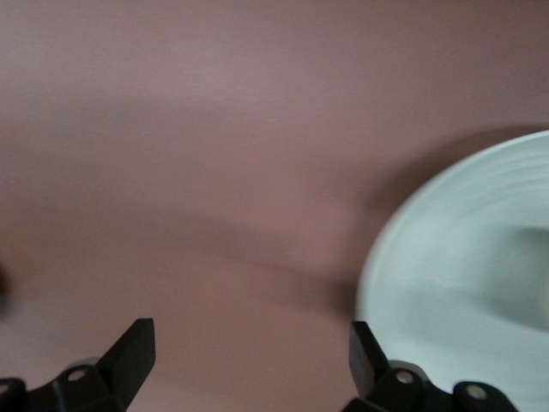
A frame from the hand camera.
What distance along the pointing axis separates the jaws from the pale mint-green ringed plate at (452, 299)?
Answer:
5.8 cm.
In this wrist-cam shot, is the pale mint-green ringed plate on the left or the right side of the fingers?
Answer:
From what I can see, right.
